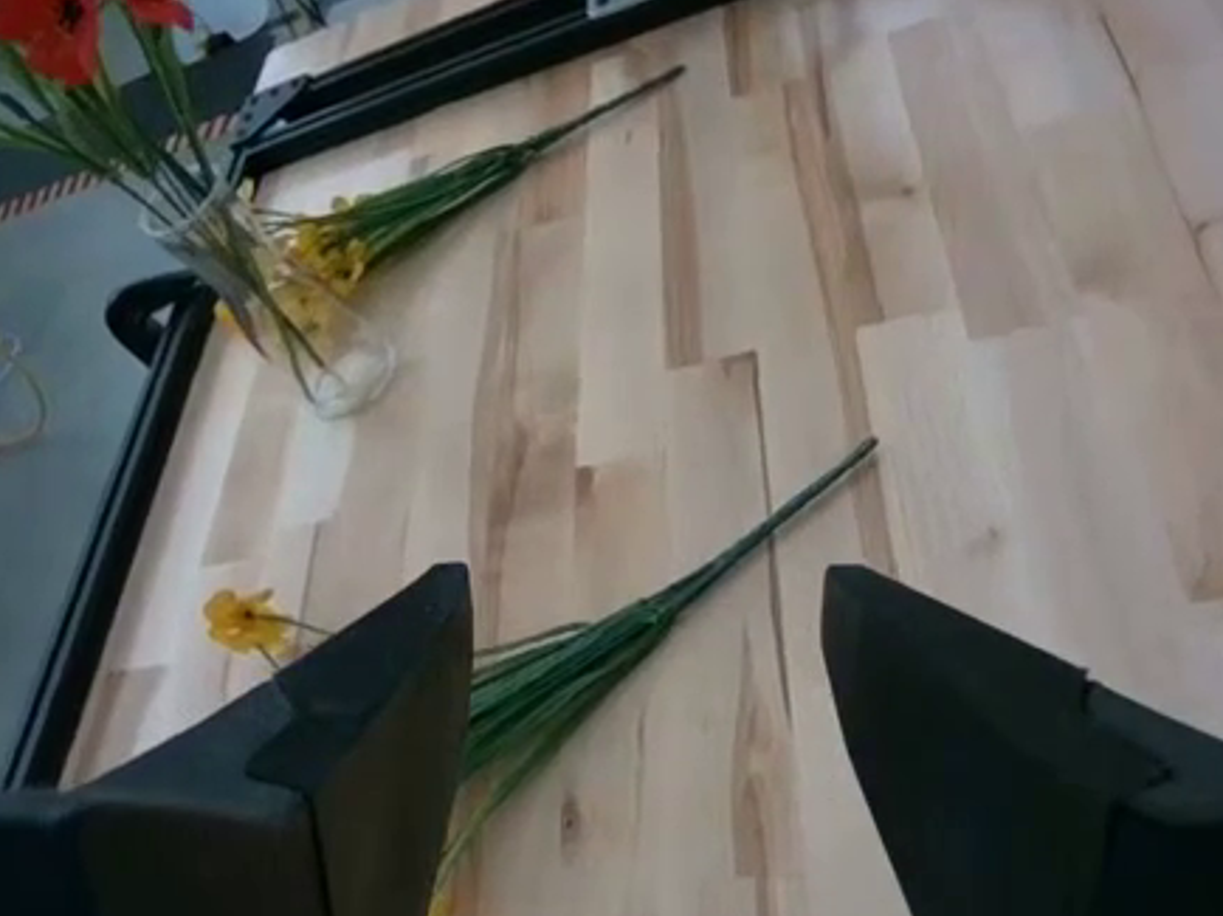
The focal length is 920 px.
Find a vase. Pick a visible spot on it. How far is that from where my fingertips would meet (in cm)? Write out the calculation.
Where the fingertips would meet: at (653, 601), depth ≈ 11.0 cm
Vase: at (294, 317), depth ≈ 47.2 cm
Forward = object depth - fingertip depth = 47.2 - 11.0 = 36.2 cm
Right of the fingertips ≈ -15.2 cm
Down from the fingertips ≈ -8.3 cm
Straight-line distance = sqrt(forward^2 + right^2 + down^2) = sqrt(36.2^2 + (-15.2)^2 + (-8.3)^2) = 40.1 cm
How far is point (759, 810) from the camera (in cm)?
30.9
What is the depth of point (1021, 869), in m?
0.068
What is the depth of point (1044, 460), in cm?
33.3
